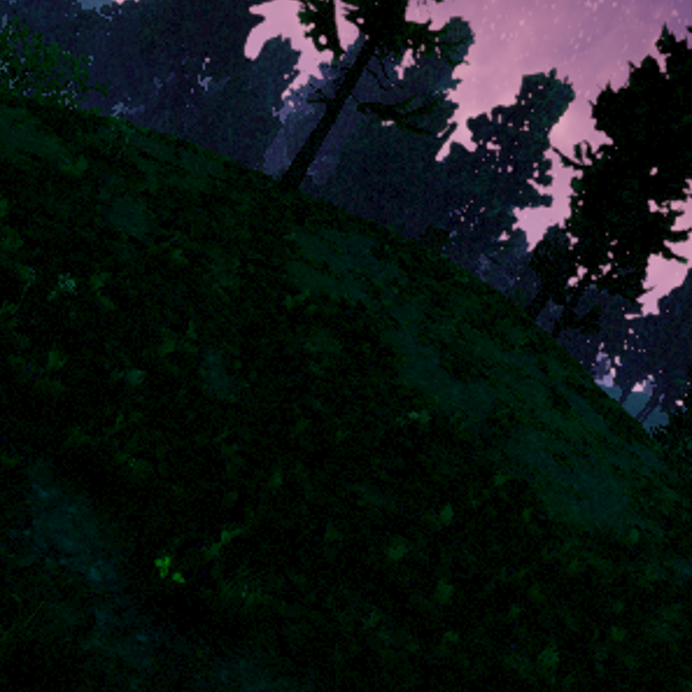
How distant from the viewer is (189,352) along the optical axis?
1095cm

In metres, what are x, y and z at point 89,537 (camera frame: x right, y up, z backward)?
(-1.50, -1.13, -4.71)

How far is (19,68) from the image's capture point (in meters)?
53.8

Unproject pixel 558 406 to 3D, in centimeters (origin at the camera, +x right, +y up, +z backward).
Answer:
(478, -135, -1635)

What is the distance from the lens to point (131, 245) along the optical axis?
42.9ft

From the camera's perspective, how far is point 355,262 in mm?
16773

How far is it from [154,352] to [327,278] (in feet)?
20.3

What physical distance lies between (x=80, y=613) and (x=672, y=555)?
37.2 feet

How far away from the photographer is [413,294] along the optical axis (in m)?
17.0

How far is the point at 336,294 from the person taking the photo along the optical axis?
15.4 meters

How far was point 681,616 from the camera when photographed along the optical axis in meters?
10.5

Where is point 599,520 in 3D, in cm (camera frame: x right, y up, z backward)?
(449, -306, -1282)

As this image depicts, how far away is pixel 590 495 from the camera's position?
537 inches

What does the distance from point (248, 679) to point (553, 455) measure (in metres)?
11.3

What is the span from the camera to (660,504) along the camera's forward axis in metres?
14.6

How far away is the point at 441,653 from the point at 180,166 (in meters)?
12.9

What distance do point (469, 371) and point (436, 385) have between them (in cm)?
118
